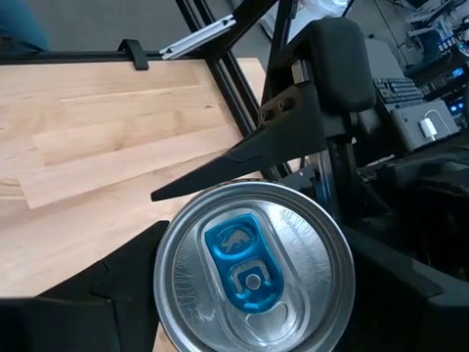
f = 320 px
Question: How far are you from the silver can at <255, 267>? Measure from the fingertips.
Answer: 29 mm.

